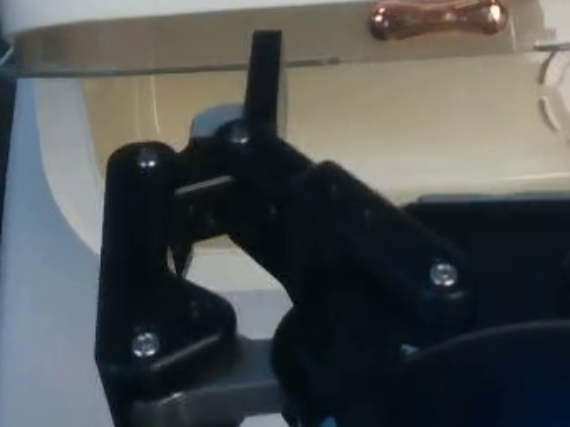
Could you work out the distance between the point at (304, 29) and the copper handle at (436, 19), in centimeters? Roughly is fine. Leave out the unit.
4

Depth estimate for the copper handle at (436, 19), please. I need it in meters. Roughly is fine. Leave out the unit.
0.32

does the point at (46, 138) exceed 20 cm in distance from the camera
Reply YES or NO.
YES

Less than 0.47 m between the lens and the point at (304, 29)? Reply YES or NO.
YES

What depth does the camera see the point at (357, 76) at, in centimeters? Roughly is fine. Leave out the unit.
57

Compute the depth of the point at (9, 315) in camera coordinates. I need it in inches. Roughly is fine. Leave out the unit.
25

